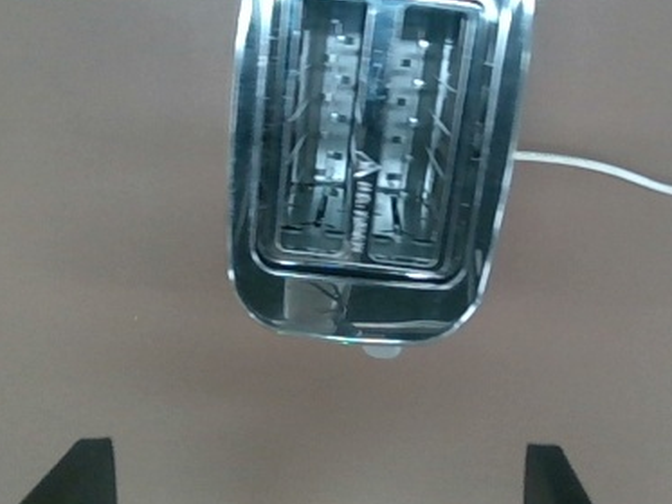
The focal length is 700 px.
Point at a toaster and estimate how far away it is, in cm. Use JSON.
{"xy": [377, 195], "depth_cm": 38.5}
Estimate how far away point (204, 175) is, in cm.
56.3
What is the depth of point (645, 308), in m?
0.595
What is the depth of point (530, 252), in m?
0.581
